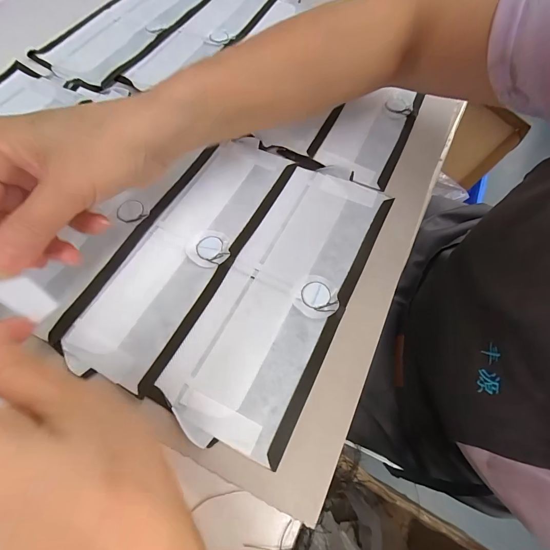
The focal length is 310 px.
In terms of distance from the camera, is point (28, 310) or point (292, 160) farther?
point (292, 160)

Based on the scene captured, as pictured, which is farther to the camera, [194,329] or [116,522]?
[194,329]

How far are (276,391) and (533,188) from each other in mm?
258

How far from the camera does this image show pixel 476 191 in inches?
40.02

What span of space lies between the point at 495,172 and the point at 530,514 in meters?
1.070

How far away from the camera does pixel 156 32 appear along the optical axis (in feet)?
1.200

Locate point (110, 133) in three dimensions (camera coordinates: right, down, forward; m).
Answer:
(-0.090, -0.078, 0.171)

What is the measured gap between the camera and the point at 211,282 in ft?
0.794

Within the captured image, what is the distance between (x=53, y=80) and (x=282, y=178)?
0.891 feet

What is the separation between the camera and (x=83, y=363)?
213 millimetres

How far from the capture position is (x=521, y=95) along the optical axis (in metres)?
0.227

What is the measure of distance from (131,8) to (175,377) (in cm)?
44.4

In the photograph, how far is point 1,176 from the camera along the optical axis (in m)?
0.172

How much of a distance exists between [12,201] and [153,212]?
9.3 centimetres

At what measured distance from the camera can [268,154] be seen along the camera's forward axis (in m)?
0.299

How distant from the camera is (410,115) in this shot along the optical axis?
12.77 inches

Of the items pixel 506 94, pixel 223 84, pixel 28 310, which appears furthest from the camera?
pixel 506 94

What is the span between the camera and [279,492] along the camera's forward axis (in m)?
0.187

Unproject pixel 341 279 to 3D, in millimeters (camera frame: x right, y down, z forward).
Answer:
(53, 3, 246)

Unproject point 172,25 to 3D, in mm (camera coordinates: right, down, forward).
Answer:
(-123, -298, 373)

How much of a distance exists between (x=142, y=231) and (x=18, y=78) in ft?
0.806

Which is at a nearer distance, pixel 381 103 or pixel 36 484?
pixel 36 484

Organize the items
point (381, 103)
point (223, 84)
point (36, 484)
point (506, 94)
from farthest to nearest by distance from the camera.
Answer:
point (381, 103) → point (506, 94) → point (223, 84) → point (36, 484)
